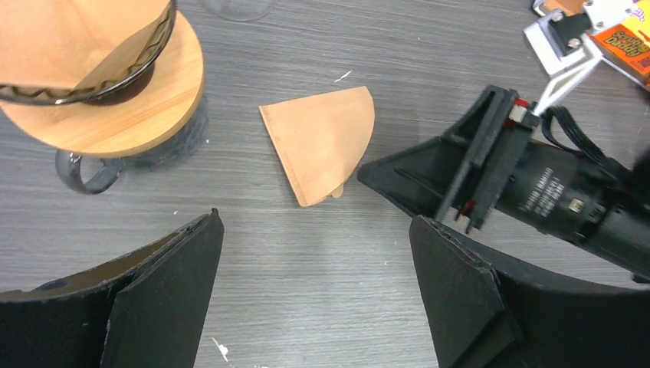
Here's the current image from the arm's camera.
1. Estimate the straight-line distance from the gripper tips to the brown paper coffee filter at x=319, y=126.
20.7cm
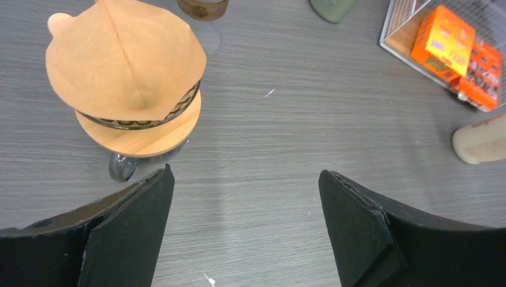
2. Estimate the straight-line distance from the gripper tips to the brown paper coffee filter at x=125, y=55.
15.4cm
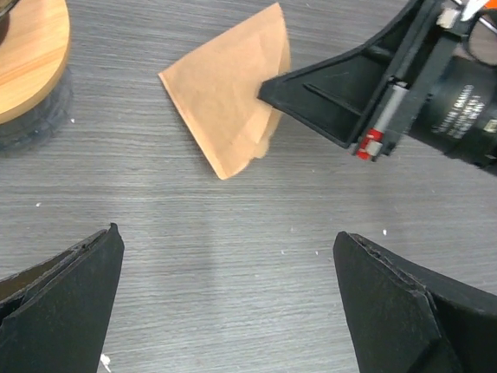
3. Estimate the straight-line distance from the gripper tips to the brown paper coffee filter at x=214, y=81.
19.0cm
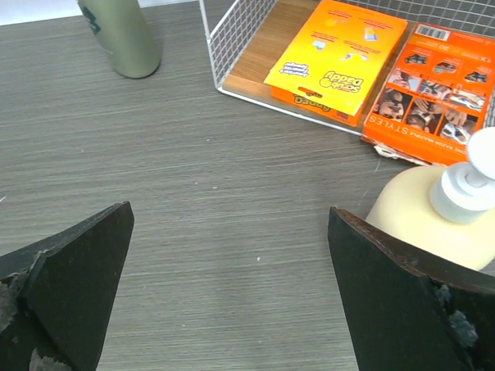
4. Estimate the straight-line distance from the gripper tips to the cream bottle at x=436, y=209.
13.7cm
